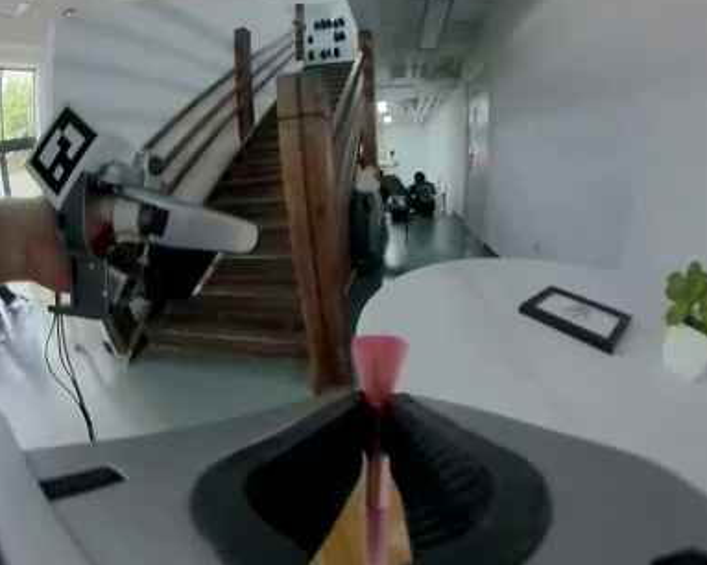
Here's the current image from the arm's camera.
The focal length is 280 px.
Operator: Give the depth of the wooden staircase @ 290,218 relative to the camera. (in m) Number only.
Robot: 0.99
Operator: Check whether the distance from the camera to the stick @ 377,377 is below 0.06 meters. Answer yes or no.
Robot: no
Operator: Distance of pixel 600,229 from camera < 0.5 meters? Answer yes or no.
Robot: no
Operator: Camera distance of pixel 497,133, in m? Number only.
Robot: 2.19
Operator: What's the 3D distance the stick @ 377,377 to the wooden staircase @ 290,218, in m? Number only.
Robot: 0.95
